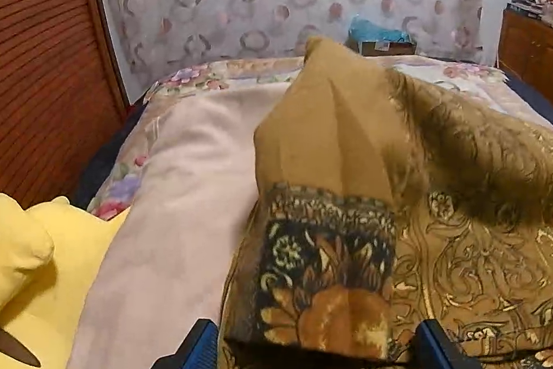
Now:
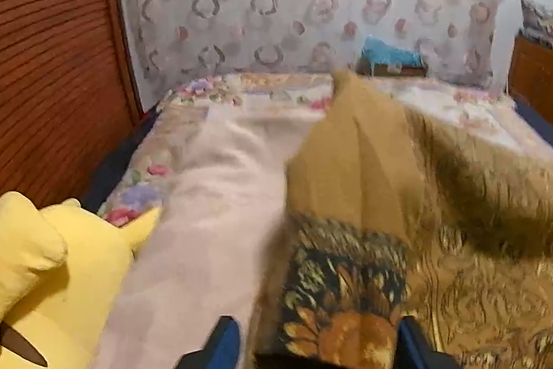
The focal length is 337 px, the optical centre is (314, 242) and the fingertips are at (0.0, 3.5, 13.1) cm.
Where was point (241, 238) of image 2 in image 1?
[214, 216]
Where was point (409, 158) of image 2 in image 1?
[390, 117]
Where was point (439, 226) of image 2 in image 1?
[427, 190]
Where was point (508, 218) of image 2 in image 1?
[503, 180]
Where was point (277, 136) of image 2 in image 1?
[252, 110]
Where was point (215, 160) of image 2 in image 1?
[188, 139]
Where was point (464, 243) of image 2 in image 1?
[456, 209]
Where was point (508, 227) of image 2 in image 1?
[504, 190]
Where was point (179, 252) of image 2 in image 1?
[151, 236]
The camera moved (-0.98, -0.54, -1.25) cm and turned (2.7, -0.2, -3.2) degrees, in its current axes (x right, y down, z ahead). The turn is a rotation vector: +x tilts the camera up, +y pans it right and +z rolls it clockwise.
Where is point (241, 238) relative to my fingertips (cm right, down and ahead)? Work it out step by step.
In image 1: (214, 216)
Lens distortion: too large to triangulate
Estimated depth ~ 16.1 cm
Right of the camera = (x - centre x) * depth / focal length = (241 - 314) * 16.1 / 337 = -3.5 cm
Down from the camera = (y - centre y) * depth / focal length = (238 - 242) * 16.1 / 337 = -0.2 cm
Offset = (right, down, depth) - fingertips = (-3.5, -0.2, 16.1) - (0.0, 3.5, 13.1) = (-3.5, -3.7, 3.0) cm
If I closed now, would that point be between the fingertips? no
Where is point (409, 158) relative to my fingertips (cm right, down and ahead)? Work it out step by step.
In image 1: (390, 117)
Lens distortion: too large to triangulate
Estimated depth ~ 14.6 cm
Right of the camera ~ 4.3 cm
Down from the camera ~ -3.8 cm
Offset = (right, down, depth) - fingertips = (4.3, -3.8, 14.6) - (0.0, 3.5, 13.1) = (4.3, -7.3, 1.5) cm
If I closed now, would that point be between the fingertips? no
